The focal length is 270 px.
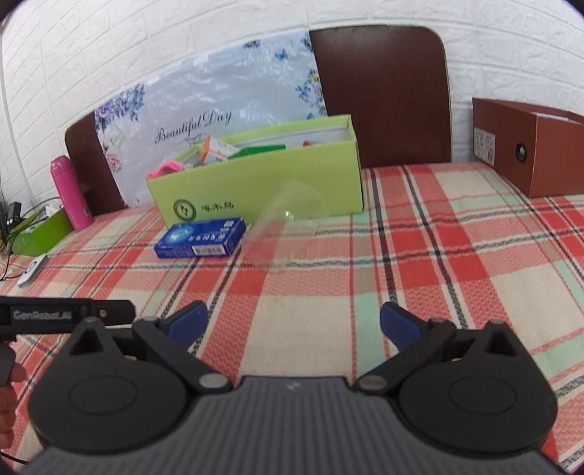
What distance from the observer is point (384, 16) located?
30.8cm

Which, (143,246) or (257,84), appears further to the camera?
(257,84)

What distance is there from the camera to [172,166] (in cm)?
31.0

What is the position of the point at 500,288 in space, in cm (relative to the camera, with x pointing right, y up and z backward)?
(17.1, -4.2, -17.3)

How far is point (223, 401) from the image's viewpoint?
4.9cm

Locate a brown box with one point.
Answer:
(529,143)

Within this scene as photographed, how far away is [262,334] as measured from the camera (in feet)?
0.635

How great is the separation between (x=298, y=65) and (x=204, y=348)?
397 mm

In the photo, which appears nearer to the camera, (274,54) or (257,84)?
(274,54)

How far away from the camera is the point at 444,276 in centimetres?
20.1

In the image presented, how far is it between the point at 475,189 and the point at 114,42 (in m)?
0.706

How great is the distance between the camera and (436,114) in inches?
14.20

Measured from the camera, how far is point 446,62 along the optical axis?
313 mm

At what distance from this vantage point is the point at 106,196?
0.550m

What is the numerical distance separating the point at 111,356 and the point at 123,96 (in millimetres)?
557

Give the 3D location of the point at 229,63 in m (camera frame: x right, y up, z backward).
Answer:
(-0.102, 0.281, -0.367)

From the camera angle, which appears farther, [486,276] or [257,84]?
[257,84]

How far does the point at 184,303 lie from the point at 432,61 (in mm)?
471
